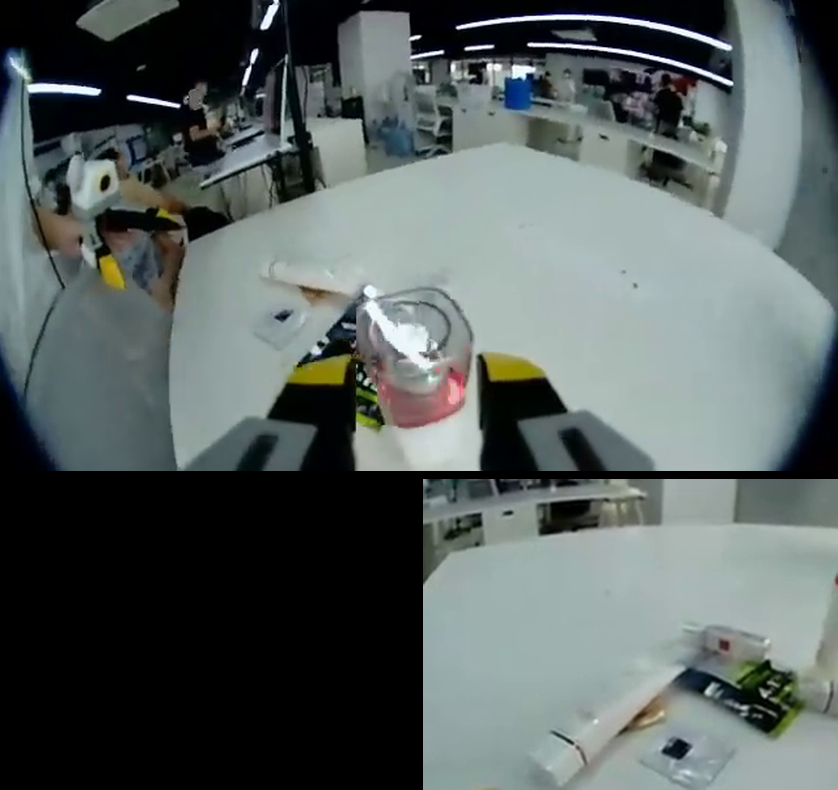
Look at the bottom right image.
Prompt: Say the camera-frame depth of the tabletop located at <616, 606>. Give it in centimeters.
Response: The tabletop located at <616, 606> appears at a camera distance of 57.8 centimeters.

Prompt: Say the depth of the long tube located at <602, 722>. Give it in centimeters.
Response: The long tube located at <602, 722> appears at a camera distance of 29.5 centimeters.

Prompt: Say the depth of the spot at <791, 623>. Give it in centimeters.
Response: The spot at <791, 623> appears at a camera distance of 50.4 centimeters.

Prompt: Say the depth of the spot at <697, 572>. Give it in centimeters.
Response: The spot at <697, 572> appears at a camera distance of 72.6 centimeters.

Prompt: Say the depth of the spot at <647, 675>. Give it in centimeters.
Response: The spot at <647, 675> appears at a camera distance of 35.4 centimeters.

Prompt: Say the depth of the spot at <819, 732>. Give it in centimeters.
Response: The spot at <819, 732> appears at a camera distance of 29.7 centimeters.

